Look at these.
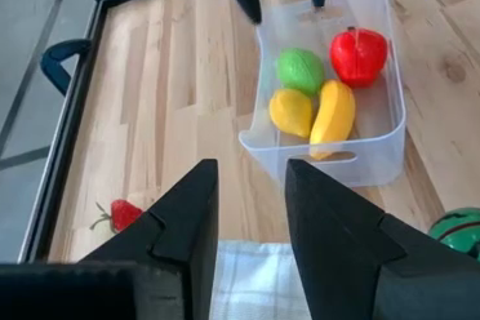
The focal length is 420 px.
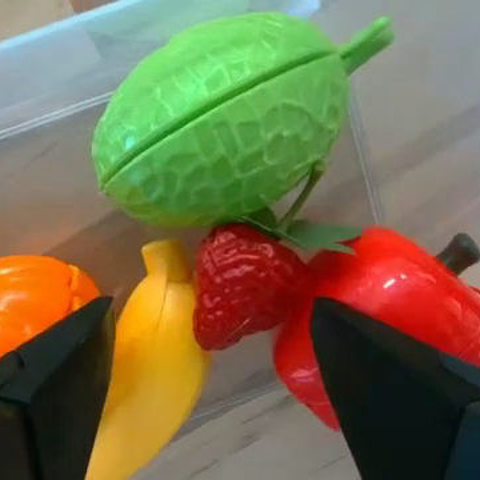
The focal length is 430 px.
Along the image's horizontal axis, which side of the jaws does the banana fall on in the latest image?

Left.

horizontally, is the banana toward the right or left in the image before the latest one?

Right.

